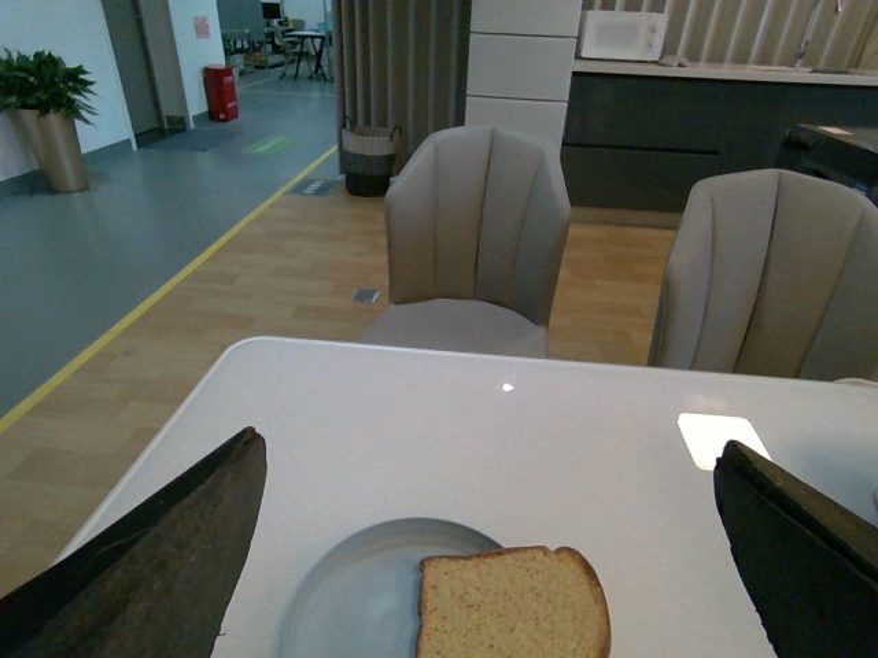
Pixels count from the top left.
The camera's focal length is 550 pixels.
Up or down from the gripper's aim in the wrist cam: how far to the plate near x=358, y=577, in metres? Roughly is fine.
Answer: down 0.33
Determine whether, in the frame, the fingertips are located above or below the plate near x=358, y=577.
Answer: above
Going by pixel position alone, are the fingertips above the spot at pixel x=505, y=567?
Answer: yes
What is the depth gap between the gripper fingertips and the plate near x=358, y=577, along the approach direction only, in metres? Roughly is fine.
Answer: 0.22
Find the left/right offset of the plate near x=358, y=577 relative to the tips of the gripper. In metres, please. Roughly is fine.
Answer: left 0.07
